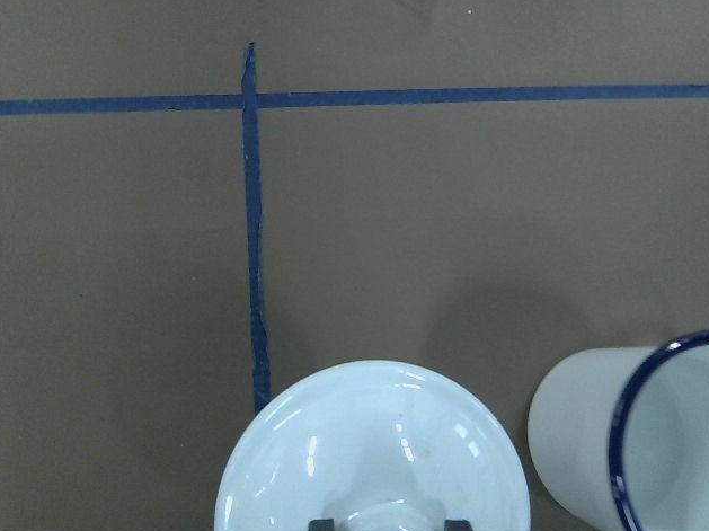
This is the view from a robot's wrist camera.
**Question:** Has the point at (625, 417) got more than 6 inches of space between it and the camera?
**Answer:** yes

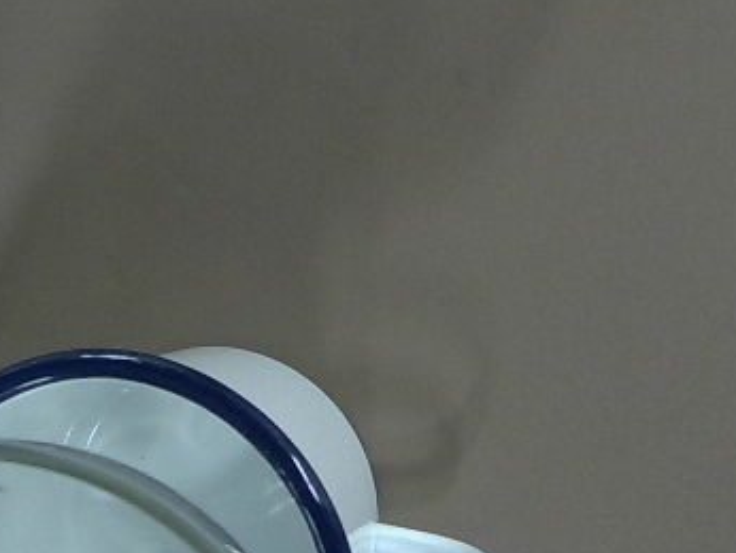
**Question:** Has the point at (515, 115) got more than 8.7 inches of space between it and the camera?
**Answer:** yes

